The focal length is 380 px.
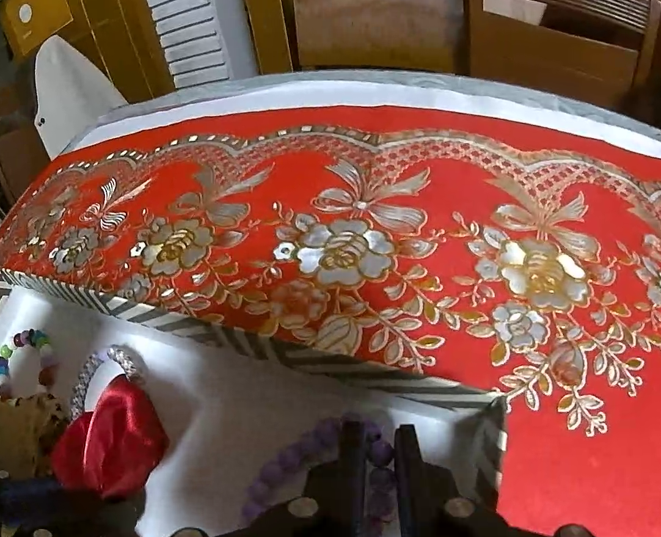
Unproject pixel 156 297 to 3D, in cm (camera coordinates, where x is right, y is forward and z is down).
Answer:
(-10.1, 20.2, 1.3)

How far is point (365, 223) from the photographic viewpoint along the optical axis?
0.212 metres

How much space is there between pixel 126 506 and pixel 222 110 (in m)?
0.349

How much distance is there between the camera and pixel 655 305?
0.153 metres

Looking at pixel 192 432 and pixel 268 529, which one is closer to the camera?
pixel 268 529

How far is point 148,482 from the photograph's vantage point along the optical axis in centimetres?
13.2

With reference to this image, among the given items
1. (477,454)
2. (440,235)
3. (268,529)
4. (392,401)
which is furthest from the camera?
(440,235)

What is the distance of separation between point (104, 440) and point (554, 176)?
302mm

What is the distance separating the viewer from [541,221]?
0.656 feet

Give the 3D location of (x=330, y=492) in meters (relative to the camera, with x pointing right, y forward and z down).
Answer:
(-0.001, 0.078, 0.053)

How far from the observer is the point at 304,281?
0.629ft

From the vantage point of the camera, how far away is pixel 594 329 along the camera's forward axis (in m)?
0.151

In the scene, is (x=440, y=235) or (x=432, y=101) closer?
(x=440, y=235)

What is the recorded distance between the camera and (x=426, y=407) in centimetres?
12.7

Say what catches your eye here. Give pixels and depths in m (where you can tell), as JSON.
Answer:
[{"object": "purple bracelet", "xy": [292, 464]}, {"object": "red floral tablecloth", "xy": [604, 470], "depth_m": 0.108}]

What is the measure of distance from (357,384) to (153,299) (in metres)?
0.136

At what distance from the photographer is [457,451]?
0.123m

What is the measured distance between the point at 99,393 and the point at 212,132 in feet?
0.801
